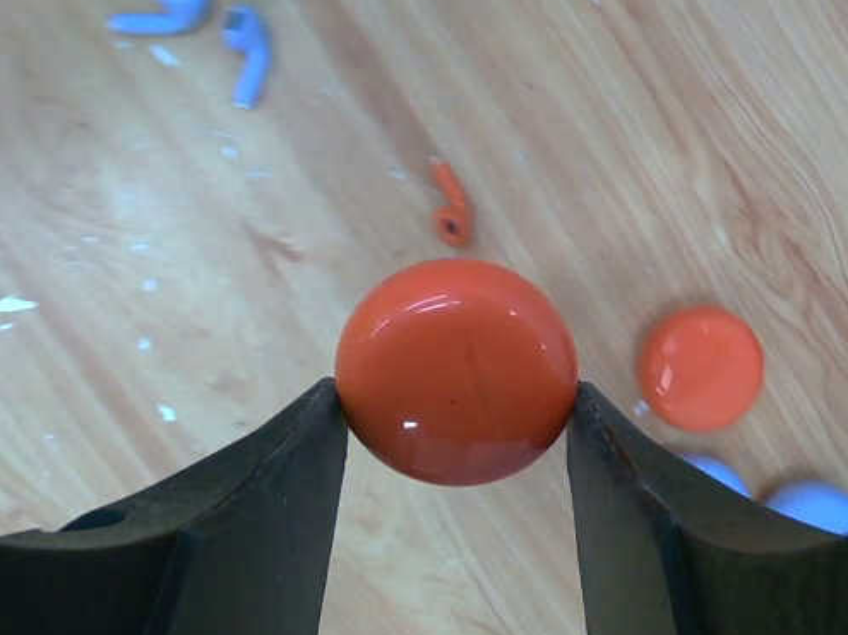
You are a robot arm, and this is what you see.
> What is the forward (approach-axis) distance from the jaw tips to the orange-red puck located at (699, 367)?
Around 64 millimetres to go.
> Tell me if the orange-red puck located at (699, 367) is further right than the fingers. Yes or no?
yes
